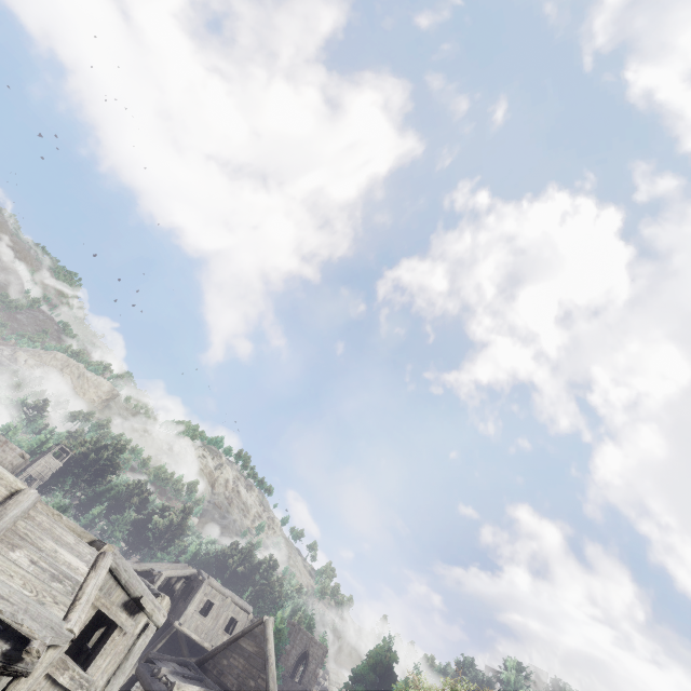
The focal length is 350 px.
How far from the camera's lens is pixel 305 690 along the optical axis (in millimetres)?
35406

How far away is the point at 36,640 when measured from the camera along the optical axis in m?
6.25

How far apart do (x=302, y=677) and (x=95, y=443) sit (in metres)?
64.7

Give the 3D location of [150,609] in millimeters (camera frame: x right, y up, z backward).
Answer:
(-5191, -7032, -9203)

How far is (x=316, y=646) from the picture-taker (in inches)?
1662

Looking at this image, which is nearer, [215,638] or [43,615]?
[43,615]

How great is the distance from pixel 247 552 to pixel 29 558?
3231 inches

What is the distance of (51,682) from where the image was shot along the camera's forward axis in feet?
26.0

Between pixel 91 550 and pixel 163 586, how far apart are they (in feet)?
86.7

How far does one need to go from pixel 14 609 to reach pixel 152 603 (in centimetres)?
396

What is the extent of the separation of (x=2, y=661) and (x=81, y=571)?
2.08m

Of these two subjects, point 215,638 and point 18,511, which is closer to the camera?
point 18,511

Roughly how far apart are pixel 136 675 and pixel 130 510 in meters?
65.3

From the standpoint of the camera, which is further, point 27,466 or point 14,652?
point 27,466

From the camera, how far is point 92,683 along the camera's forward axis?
826 cm

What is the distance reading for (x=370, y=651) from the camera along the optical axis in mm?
35969

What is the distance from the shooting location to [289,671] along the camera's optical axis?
39.5 metres

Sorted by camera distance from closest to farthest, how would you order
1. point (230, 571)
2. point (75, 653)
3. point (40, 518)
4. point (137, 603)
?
point (40, 518), point (137, 603), point (75, 653), point (230, 571)

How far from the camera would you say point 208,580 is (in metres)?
25.2

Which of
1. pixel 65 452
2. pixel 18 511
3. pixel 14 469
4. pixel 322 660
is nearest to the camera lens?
pixel 18 511

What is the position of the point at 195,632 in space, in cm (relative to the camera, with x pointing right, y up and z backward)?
(-1026, -1967, -2370)

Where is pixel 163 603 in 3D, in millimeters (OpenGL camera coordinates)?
(-5142, -7278, -9766)

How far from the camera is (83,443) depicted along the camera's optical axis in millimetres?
75375
